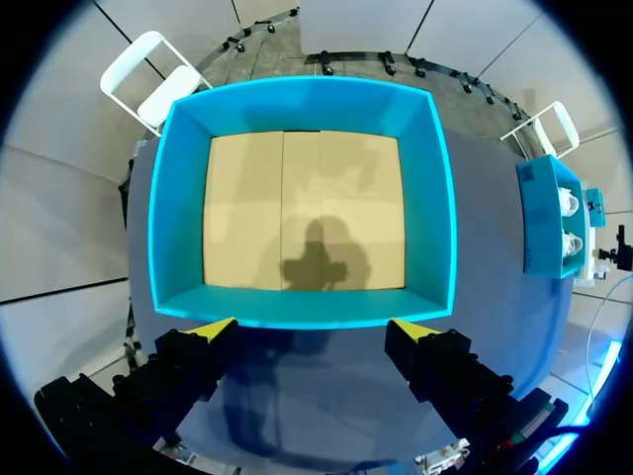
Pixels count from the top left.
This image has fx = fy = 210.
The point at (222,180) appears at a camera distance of 33.6 centimeters.
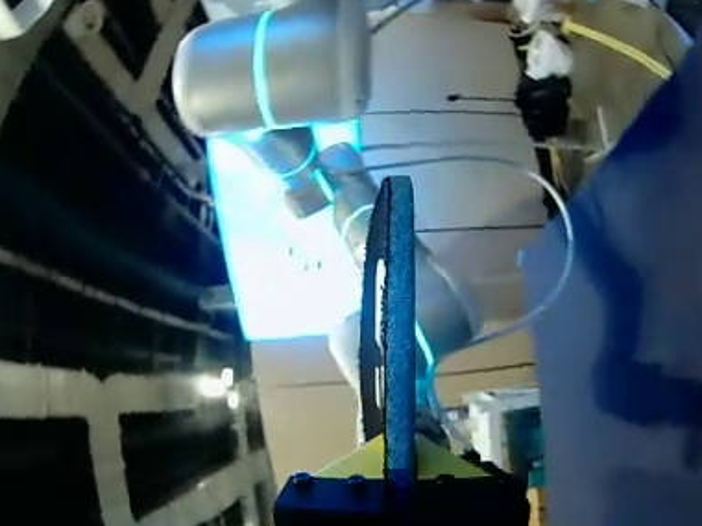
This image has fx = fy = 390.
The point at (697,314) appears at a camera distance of 32.0 centimeters.
